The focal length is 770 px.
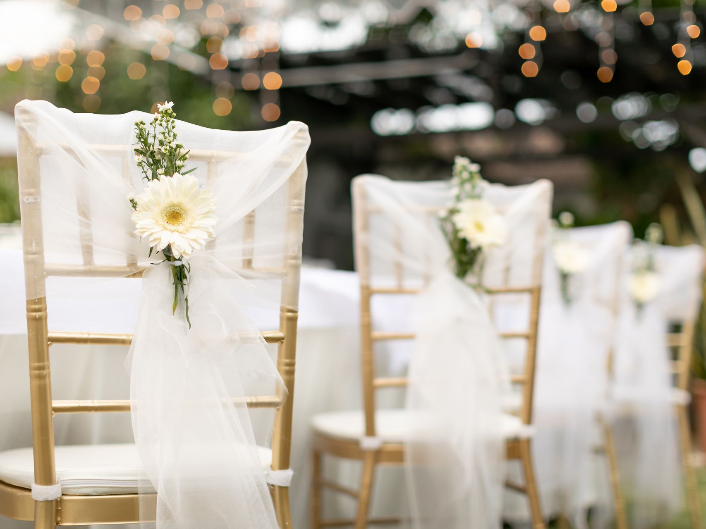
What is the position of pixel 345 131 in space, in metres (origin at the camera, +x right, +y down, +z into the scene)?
(-0.07, -1.18, 6.78)

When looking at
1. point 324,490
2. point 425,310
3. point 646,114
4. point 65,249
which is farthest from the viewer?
point 646,114

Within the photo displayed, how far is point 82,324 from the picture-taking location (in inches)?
62.1

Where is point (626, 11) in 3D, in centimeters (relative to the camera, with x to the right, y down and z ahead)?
(193, -179, 539)

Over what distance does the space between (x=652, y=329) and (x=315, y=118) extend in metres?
5.64

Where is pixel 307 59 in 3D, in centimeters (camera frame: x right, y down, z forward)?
(-40, -180, 672)

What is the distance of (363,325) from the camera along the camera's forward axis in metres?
1.86

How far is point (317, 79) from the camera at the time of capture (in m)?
6.94

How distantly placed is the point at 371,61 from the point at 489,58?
1.09 m

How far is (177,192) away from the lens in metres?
1.23

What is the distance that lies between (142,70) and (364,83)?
2.13 metres

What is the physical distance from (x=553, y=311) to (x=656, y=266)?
0.77m

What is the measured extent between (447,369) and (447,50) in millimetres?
4860

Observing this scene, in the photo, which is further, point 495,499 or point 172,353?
point 495,499

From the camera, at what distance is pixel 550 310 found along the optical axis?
102 inches

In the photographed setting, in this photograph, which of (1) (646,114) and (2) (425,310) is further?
(1) (646,114)

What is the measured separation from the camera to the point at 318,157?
820cm

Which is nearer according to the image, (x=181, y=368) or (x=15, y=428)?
(x=181, y=368)

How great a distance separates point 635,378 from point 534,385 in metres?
0.75

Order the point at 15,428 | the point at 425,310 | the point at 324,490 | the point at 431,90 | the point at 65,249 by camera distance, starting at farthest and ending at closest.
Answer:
1. the point at 431,90
2. the point at 324,490
3. the point at 425,310
4. the point at 15,428
5. the point at 65,249

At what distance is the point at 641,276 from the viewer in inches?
118

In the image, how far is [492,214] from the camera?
1.89 metres

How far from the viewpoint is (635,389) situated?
2.75m
